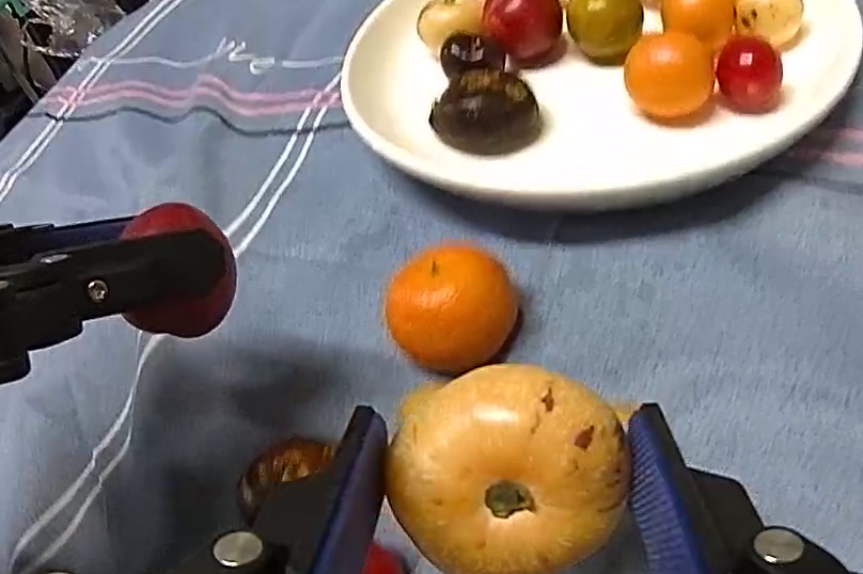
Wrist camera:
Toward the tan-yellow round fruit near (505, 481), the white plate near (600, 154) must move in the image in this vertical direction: down.
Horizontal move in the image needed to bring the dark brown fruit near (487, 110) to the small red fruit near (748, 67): right.
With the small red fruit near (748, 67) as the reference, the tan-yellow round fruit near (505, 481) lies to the left in the picture.
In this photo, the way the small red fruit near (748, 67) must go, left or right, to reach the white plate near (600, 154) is left.
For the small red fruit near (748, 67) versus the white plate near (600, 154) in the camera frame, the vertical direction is up.
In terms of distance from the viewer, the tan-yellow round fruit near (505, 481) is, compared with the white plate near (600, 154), closer.
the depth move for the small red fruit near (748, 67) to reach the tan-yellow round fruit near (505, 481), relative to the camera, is closer
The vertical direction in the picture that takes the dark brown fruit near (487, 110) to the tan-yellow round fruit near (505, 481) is down.
